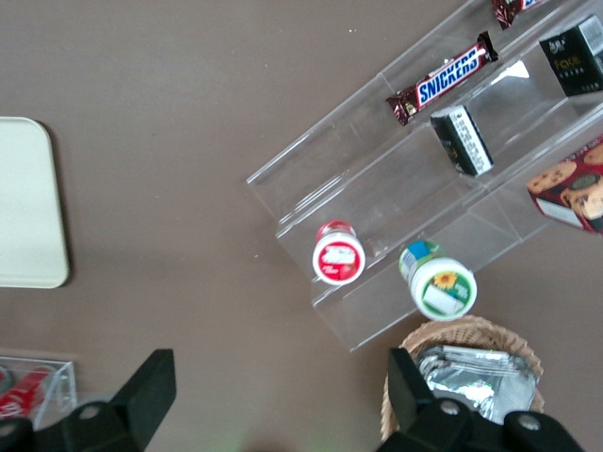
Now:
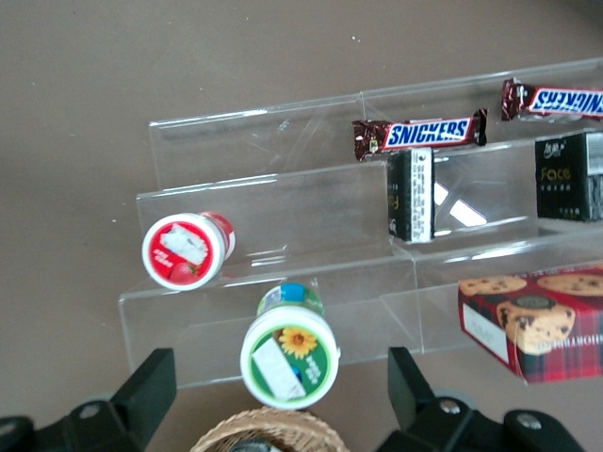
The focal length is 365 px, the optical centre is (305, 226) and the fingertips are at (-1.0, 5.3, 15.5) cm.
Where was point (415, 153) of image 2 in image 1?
[452, 115]
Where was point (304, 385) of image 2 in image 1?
[461, 300]
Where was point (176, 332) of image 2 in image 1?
[357, 306]
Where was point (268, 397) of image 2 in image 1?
[442, 316]
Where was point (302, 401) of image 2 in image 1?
[464, 309]
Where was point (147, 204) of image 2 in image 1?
[286, 238]
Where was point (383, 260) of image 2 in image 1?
[465, 196]
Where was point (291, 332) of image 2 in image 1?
[439, 276]
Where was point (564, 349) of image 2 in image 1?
out of view
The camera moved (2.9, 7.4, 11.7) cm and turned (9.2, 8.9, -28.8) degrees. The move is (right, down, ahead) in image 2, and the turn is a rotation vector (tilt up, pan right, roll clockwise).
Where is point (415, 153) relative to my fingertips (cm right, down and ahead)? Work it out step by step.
Same point in image 1: (452, 115)
Lens distortion: small
Corrected for the turn = (452, 115) rotated by (-9.2, -8.9, 28.8) degrees = (408, 243)
Disparity in y = 243 − 153 = 90 px
Pixels from centre = 243 − 226 = 17 px
Depth = (focal length × move down − pixels from centre × move ahead) / disparity = (365 × 7.4 − 17 × 11.7) / 90 = (2701 − 198.9) / 90 = 2502.1 / 90 = 27.8 cm
Right of the camera = (x − centre x) × depth / focal length = (415 − 305) × 27.8 / 365 = 8.4 cm
Down from the camera = (y − centre y) × depth / focal length = (153 − 226) × 27.8 / 365 = -5.6 cm
From the fingertips = (right, down, depth) − fingertips = (8.4, -5.6, 27.8) − (-1.0, 5.3, 15.5) = (9.4, -10.9, 12.3) cm
Is that point where the fingertips would close? no
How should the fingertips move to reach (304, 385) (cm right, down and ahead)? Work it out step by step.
Same point in image 1: (461, 300)
Lens distortion: small
Corrected for the turn = (461, 300) rotated by (-9.2, -8.9, 28.8) degrees = (338, 411)
Disparity in x = 338 − 304 = 34 px
Pixels from centre = 338 − 305 = 33 px
Depth = (focal length × move right − pixels from centre × move ahead) / disparity = (365 × 2.9 − 33 × 11.7) / 34 = (1058.5 − 386.1) / 34 = 672.4 / 34 = 19.8 cm
Right of the camera = (x − centre x) × depth / focal length = (304 − 305) × 19.8 / 365 = -0.1 cm
Down from the camera = (y − centre y) × depth / focal length = (385 − 226) × 19.8 / 365 = 8.6 cm
From the fingertips = (right, down, depth) − fingertips = (-0.1, 8.6, 19.8) − (-1.0, 5.3, 15.5) = (0.9, 3.3, 4.3) cm
Is that point where the fingertips would close? no
